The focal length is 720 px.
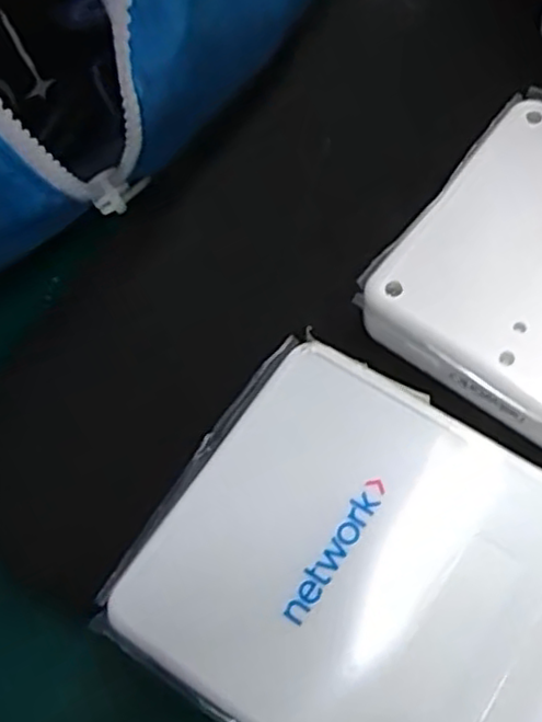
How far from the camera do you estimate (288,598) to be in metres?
0.156

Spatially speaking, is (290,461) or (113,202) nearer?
(290,461)

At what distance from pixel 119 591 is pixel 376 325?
0.298ft

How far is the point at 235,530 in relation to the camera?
0.165m

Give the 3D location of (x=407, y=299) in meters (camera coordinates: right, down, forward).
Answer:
(0.035, -0.015, 0.185)

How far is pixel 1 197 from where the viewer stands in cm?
18.3

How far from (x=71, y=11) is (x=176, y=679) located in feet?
0.535

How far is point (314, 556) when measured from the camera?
159mm

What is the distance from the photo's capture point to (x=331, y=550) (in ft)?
0.520

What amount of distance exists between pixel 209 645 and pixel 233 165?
0.146m

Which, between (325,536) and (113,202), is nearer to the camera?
(325,536)

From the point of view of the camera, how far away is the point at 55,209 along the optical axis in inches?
7.90

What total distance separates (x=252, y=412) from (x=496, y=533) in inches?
2.53

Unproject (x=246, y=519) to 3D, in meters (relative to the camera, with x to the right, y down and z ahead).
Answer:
(-0.005, 0.037, 0.166)

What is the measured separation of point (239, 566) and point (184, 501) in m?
0.020

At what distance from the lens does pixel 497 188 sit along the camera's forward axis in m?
0.196

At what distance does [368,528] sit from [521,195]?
10.1cm

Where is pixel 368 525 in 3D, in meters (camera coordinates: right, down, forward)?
(0.022, 0.037, 0.160)

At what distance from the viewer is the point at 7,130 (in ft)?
0.543

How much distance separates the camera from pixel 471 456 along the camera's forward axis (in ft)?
0.537
